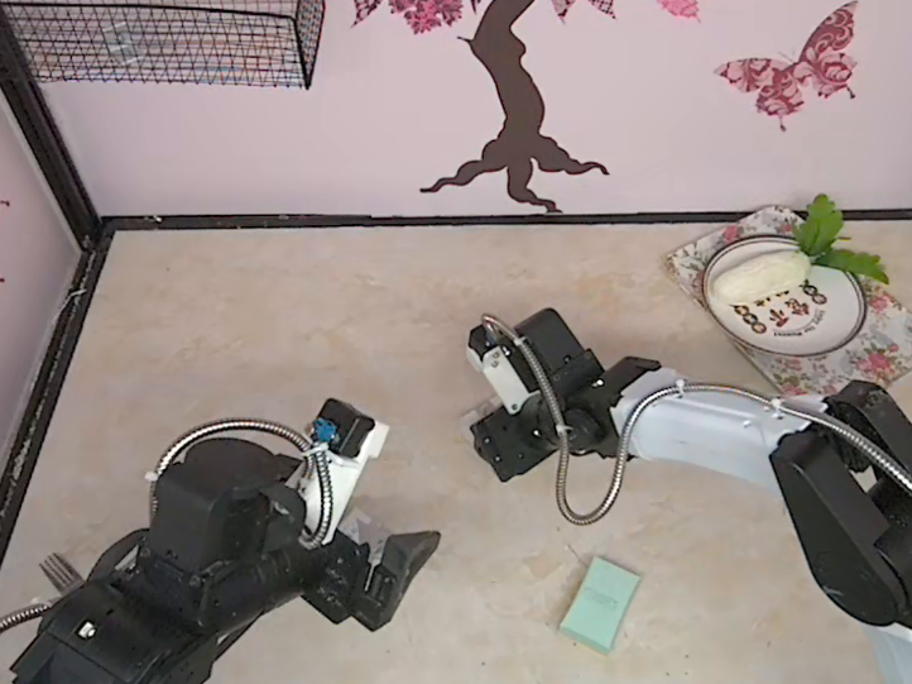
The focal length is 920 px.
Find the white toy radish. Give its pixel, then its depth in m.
(821, 226), 1.165 m
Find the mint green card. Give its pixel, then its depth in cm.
(606, 591), 88.5 cm
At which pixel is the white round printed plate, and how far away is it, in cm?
(831, 302), 113.1 cm
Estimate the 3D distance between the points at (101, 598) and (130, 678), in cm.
5.5
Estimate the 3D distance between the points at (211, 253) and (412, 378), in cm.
34.8
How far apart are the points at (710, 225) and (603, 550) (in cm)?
50.1
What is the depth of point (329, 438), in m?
0.614
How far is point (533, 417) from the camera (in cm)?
86.1
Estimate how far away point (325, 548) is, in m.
0.631
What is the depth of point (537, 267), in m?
1.186
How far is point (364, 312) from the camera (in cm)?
114.0
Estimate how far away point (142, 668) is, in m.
0.486
